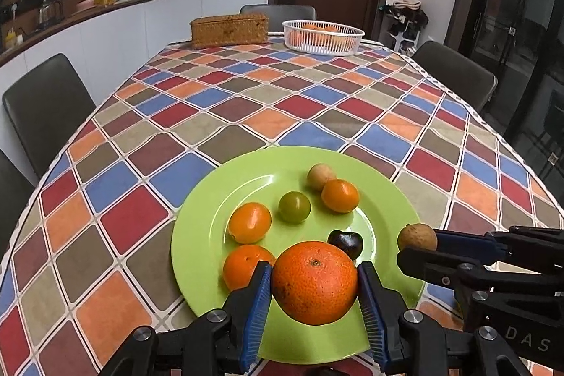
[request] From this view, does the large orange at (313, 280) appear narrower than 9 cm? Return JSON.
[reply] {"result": true}
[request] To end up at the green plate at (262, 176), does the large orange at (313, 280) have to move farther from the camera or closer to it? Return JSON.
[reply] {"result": "farther"}
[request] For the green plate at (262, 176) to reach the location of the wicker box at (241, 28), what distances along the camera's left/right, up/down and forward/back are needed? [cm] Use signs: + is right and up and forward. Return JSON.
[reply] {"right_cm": -17.7, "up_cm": 52.3, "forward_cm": 39.6}
